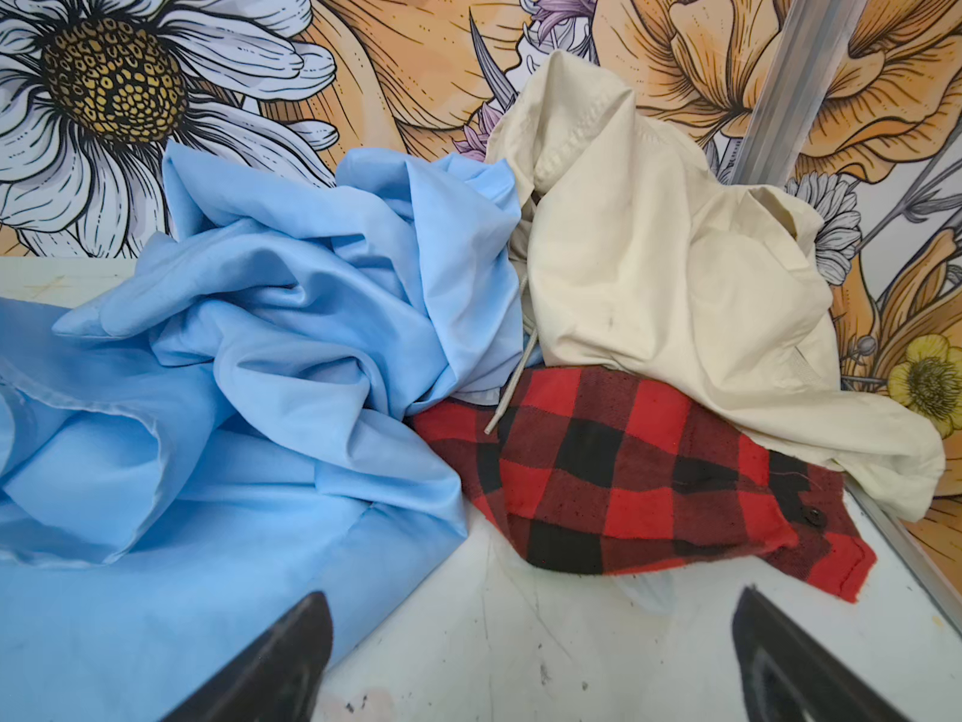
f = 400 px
Operator: If the button at (813, 515) were slid sideways to the nearer side edge of the photo, which edge would it reach, right or left?
A) left
B) right
Robot: B)
Operator: If the button at (813, 515) slid straight away from the gripper, which way would it move across this image, left or right?
A) right
B) left
Robot: A)
Operator: Scanning sideways across the image, starting from which edge, right or left, would the light blue cloth at (320, 309) turn up sooner?
A) right
B) left
Robot: B)
